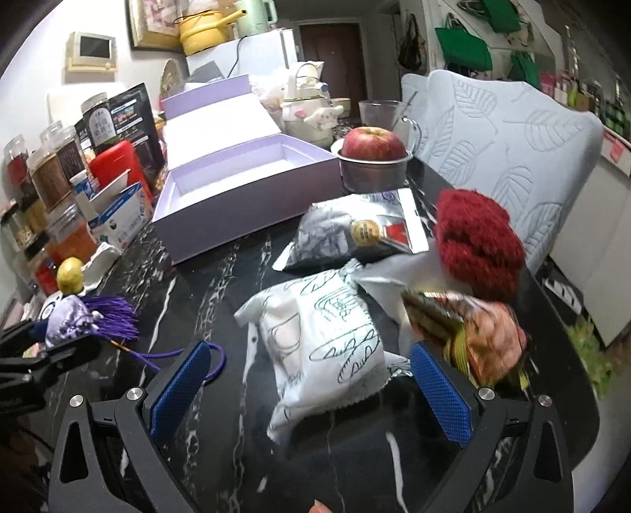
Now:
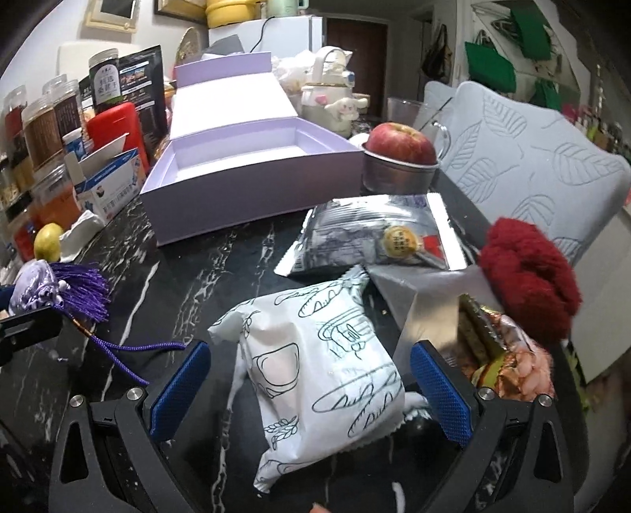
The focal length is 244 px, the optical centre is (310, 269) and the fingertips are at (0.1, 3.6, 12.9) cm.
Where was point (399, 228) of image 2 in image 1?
[364, 221]
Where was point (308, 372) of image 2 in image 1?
[307, 333]
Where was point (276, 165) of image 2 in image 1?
[265, 183]
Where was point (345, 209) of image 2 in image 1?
[321, 210]
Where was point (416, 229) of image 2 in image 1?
[380, 220]
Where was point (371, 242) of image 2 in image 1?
[343, 235]
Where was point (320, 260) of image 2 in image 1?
[305, 254]
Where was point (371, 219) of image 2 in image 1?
[341, 217]
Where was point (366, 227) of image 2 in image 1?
[337, 223]
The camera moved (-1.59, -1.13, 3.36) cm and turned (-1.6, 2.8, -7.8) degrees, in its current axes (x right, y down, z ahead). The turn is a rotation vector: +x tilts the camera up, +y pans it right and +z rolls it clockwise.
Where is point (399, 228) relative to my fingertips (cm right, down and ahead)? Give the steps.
Match in image 1: (364, 221)
Lens distortion: too large to triangulate
Depth by eye ≈ 13.9 cm
Right of the camera ≈ 5.4 cm
Down from the camera ≈ -2.5 cm
From the fingertips = (right, down, depth) - fingertips = (5.4, -2.5, 13.9) - (0.1, 3.6, 12.9) = (5.3, -6.1, 1.0) cm
Between the fingers? no
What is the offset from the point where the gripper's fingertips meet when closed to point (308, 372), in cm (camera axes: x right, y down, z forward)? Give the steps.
Match in image 1: (307, 333)
Lens distortion: too large to triangulate
Depth by eye ≈ 7.8 cm
Right of the camera ≈ -0.1 cm
Down from the camera ≈ 3.5 cm
From the fingertips = (right, down, depth) - fingertips = (-0.1, 3.5, 7.8) - (0.1, 3.6, 12.9) = (-0.2, -0.1, -5.1) cm
Between the fingers? maybe
